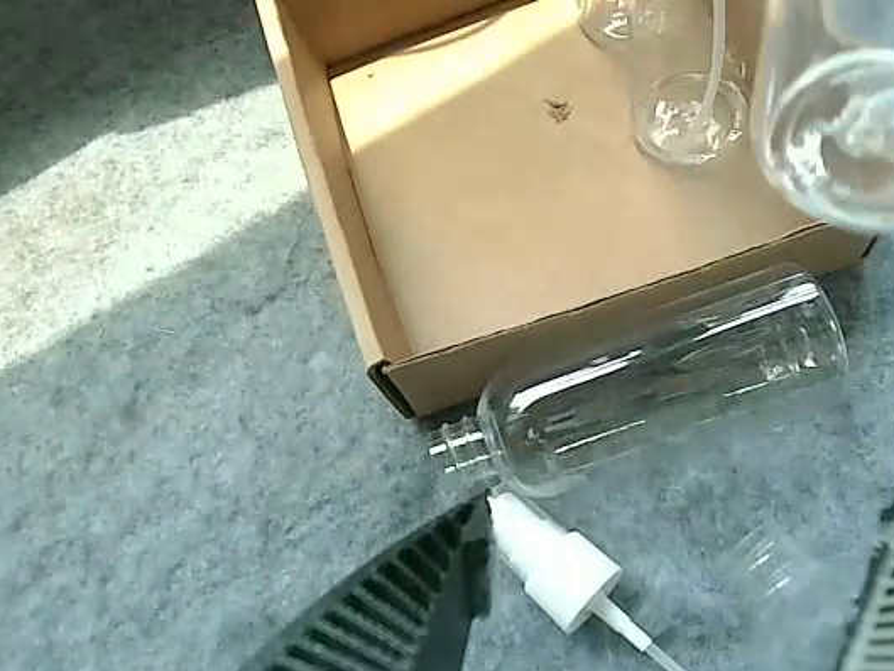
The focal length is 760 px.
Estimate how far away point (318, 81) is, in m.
0.270
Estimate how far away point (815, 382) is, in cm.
20.9
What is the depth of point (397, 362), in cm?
20.3
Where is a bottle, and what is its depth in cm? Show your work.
Location: (757, 354)
Edges: (435, 458), (837, 324)
Size in the image = sqrt((837 - 435)^2 + (458 - 324)^2) = 424 px
Real size ≈ 11.9 cm
Distance = focal length * real size / size in the image = 760 * 11.9 / 424 = 21.3 cm
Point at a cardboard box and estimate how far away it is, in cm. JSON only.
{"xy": [499, 218], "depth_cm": 25.6}
